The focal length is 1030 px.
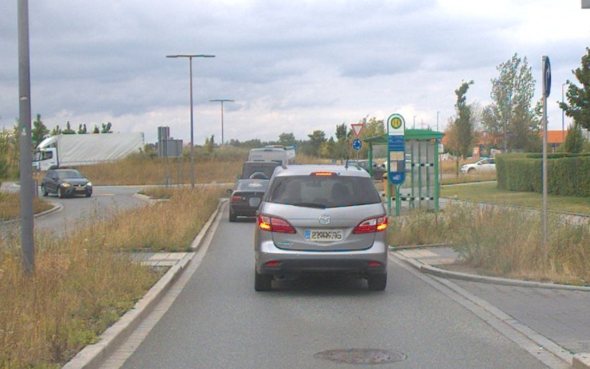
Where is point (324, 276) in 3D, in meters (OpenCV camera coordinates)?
(0.38, 1.12, 13.25)

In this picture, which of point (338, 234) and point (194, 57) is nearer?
point (338, 234)

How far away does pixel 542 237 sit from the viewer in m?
15.6

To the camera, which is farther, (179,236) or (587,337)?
(179,236)

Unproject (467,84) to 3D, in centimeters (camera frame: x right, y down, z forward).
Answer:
(1097, -603, 6491)

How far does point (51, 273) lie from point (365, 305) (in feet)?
12.2

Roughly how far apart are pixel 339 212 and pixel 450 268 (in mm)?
3916

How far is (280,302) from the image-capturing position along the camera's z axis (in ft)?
40.9

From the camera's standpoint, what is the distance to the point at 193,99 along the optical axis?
5530cm

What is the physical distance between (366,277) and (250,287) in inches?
66.2

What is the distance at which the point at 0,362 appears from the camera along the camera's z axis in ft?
24.1

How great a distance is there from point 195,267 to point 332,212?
5.10m

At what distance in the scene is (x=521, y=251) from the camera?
615 inches

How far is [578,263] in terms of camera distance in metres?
14.4

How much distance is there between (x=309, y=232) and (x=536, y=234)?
462 cm

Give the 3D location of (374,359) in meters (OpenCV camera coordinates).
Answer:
(0.66, 1.38, 8.50)

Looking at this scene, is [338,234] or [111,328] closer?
[111,328]

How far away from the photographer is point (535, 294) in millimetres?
12531

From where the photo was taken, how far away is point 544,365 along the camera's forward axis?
26.6 ft

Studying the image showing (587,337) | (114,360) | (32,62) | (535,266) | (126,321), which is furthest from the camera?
(535,266)

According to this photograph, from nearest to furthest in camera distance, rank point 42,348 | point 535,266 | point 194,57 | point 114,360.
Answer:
point 42,348 < point 114,360 < point 535,266 < point 194,57

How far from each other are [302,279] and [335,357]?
4.42 meters

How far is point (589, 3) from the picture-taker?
5085 centimetres
